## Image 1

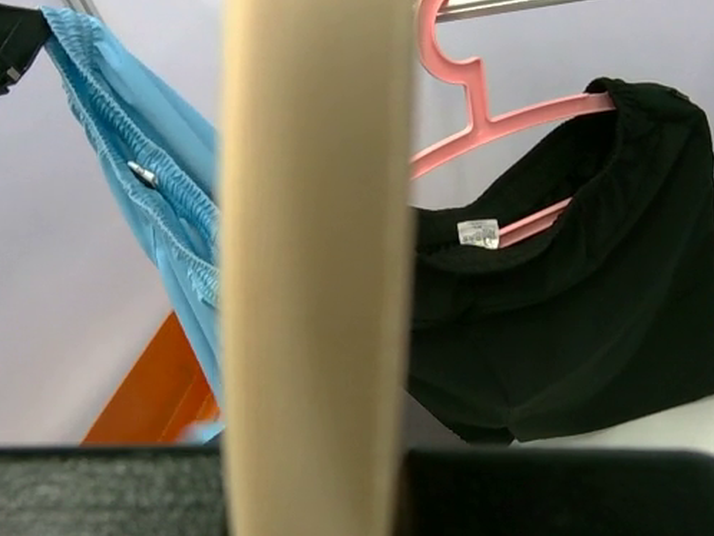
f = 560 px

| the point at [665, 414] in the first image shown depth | 66.1 cm |
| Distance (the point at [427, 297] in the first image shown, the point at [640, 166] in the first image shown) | 21.5 cm |
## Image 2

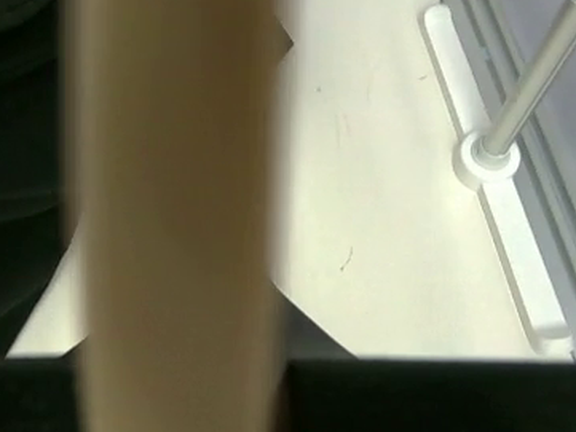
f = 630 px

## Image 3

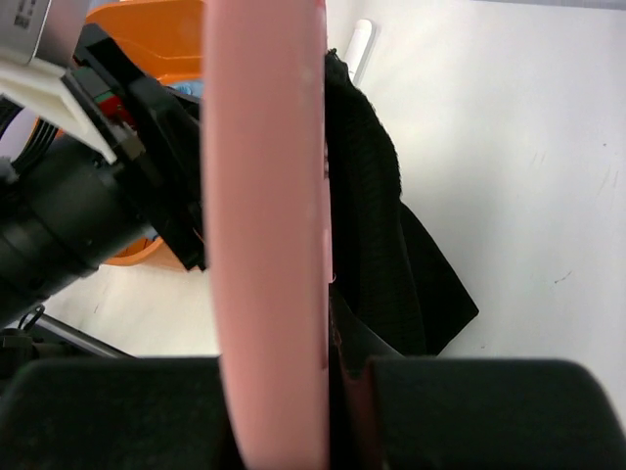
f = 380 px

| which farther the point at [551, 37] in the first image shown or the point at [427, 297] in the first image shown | the point at [551, 37] in the first image shown |
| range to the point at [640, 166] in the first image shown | 48.0 cm |
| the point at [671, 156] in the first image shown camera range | 49.3 cm |
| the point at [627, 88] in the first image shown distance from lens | 45.9 cm |
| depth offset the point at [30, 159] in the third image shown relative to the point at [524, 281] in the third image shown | -32.5 cm |
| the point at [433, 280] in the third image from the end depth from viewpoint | 45.1 cm |
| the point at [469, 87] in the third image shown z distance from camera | 56.8 cm |
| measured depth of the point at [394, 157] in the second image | 64.6 cm |
